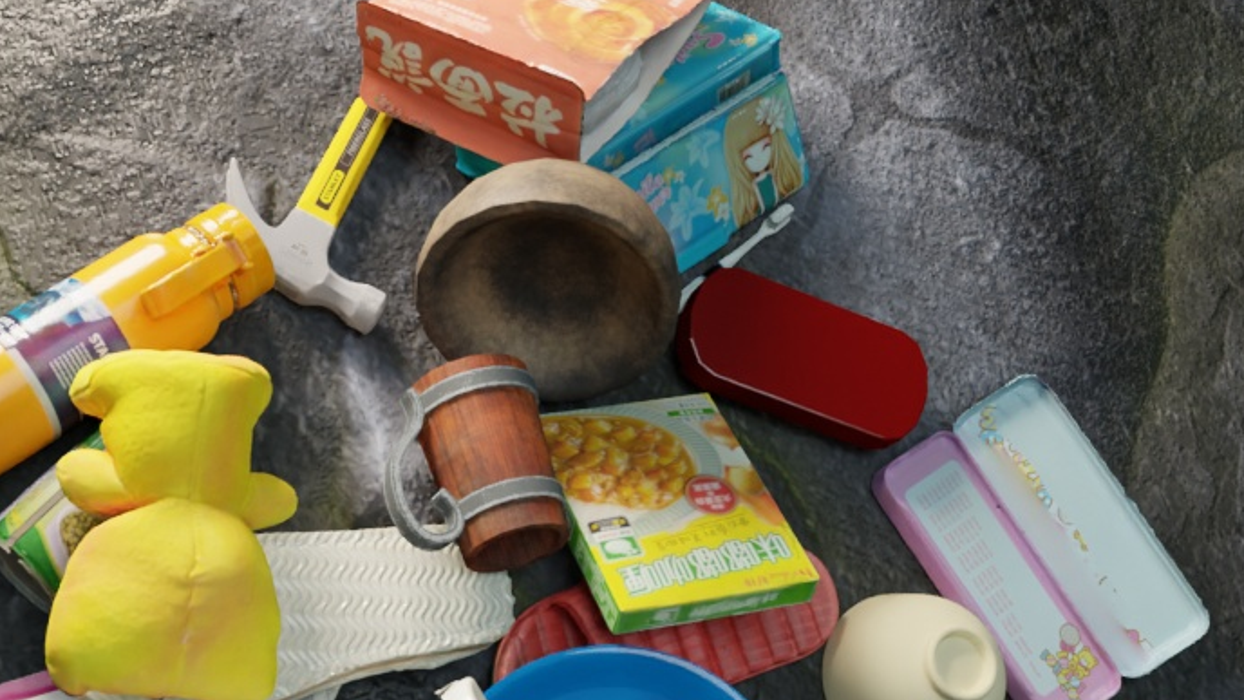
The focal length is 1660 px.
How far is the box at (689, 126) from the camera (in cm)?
111.3
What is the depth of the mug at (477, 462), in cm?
98.9
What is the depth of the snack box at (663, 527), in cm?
102.2
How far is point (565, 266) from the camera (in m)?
0.99
